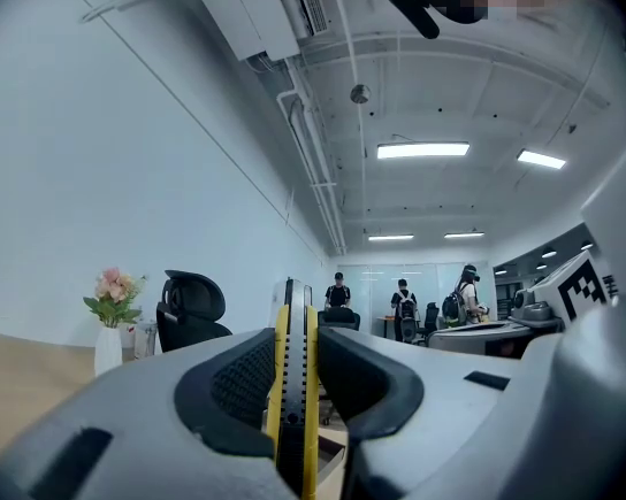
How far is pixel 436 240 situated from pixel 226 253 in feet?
18.415

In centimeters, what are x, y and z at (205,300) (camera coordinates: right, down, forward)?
(-37.6, 18.4, 53.4)

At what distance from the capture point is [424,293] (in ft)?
14.841

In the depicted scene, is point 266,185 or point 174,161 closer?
point 174,161

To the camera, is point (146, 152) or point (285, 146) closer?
point (146, 152)

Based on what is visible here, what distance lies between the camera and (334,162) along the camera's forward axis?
10.115ft

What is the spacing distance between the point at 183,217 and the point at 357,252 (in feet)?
15.731

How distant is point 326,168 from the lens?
212.1 cm

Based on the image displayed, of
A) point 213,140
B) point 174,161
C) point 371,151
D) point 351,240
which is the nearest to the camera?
point 174,161

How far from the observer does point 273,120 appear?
1.861 metres

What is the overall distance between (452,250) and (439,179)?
2.449 metres

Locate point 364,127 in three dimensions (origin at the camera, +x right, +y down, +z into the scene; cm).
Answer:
(83.3, -189.0, 231.4)

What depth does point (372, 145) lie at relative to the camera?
264.6cm

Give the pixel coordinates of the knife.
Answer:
(291, 378)

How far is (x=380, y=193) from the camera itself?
3.973m

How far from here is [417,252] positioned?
4788mm

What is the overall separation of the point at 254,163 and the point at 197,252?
1098 millimetres

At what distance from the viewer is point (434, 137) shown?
227.4cm
